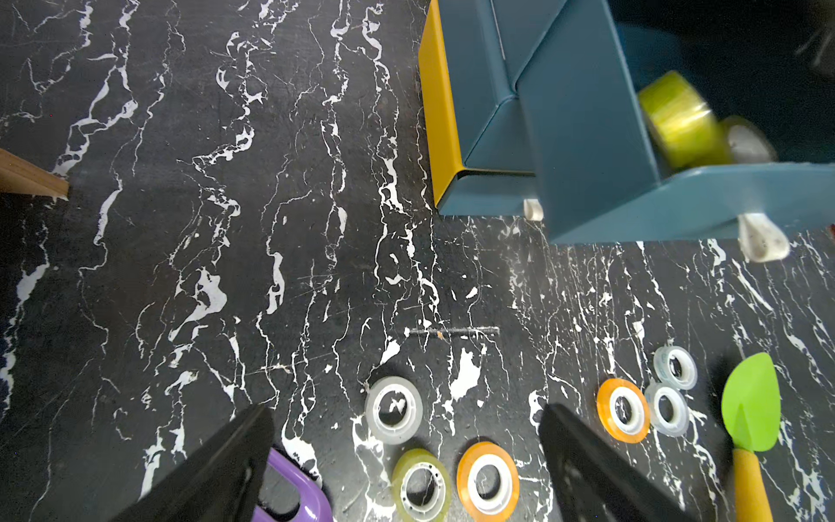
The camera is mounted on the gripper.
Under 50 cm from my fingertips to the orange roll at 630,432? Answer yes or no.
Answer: yes
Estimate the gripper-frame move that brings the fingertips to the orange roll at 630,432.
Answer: 21.6 cm right, 18.4 cm down and 11.7 cm forward
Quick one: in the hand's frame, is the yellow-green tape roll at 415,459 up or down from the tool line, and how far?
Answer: 14.9 cm down
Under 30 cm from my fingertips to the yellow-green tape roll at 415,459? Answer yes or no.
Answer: yes
